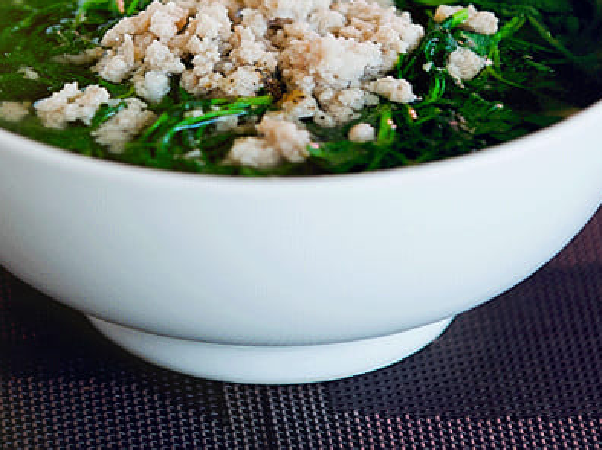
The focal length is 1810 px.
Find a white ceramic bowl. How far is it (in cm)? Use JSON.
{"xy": [272, 231], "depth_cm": 34.0}
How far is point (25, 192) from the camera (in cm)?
35.0
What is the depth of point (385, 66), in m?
0.403
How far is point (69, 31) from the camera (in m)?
0.429
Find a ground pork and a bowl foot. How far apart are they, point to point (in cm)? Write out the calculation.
Ground pork: at (265, 52), depth ≈ 40.1 cm
Bowl foot: at (269, 356), depth ≈ 39.7 cm
Gap in the image plane ≈ 6.7 cm
Depth gap = 40.1 - 39.7 = 0.4 cm
Straight-line distance = √(gap in the image plane² + depth gap²) = √(6.7² + 0.4²) = 6.7 cm
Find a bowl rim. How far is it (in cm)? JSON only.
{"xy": [275, 185], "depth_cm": 33.3}
